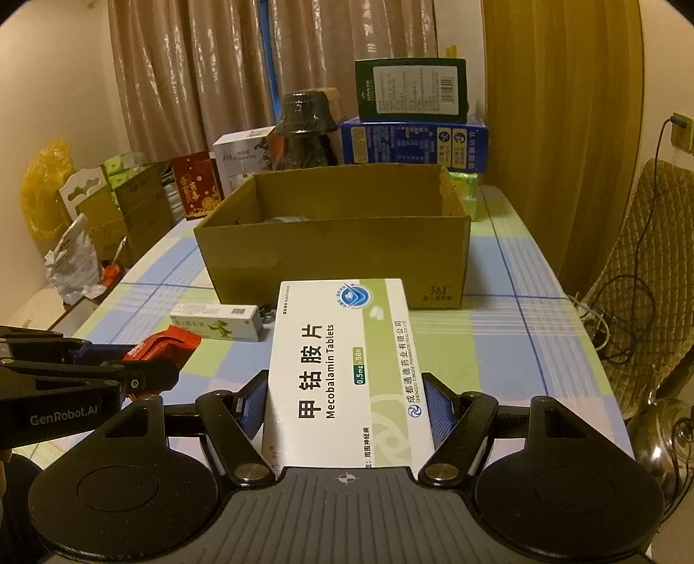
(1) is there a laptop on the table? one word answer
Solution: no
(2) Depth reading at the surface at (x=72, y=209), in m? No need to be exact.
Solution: 1.05
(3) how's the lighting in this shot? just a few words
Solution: warm and a bit dim
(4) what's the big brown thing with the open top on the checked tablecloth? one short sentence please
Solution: it's an open cardboard box.
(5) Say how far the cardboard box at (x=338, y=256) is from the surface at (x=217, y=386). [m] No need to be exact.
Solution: 0.20
